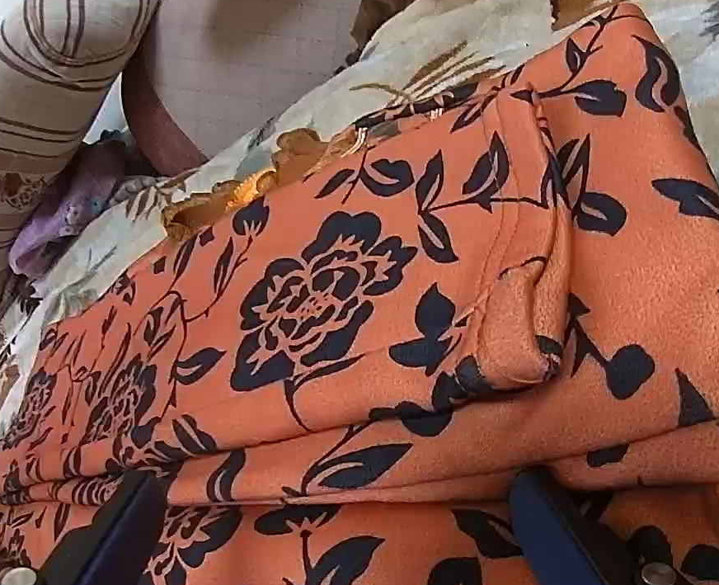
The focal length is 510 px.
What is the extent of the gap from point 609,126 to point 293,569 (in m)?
0.14

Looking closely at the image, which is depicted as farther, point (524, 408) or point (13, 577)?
point (524, 408)

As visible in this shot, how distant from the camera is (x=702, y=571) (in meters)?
0.07

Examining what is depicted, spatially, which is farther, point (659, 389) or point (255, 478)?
point (255, 478)

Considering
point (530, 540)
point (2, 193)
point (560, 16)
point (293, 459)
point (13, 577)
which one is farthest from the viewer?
point (2, 193)

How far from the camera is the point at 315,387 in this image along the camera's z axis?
0.409ft

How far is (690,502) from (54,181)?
605mm

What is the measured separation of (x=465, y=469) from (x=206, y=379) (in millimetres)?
95

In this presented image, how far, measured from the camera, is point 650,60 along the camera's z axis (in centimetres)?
12.4

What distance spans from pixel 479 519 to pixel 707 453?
0.05m

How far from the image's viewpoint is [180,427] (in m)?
0.15

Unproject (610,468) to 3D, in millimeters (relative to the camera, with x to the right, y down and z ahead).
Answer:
(52, 35, 90)

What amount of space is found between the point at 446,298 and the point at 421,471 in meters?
0.04

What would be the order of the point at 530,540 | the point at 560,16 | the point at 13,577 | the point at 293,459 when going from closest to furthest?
the point at 13,577, the point at 530,540, the point at 293,459, the point at 560,16

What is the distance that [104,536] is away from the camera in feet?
0.26

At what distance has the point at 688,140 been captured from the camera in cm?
10.6

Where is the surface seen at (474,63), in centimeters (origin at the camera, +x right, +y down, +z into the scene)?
(6.5, -12.8, 25.6)

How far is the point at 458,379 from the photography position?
10.0cm

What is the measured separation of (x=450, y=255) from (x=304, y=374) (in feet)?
0.16

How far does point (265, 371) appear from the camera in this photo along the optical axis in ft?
0.48

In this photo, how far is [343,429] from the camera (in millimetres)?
121

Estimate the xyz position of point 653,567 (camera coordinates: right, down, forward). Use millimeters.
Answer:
(54, 48, 69)

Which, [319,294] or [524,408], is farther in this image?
[319,294]
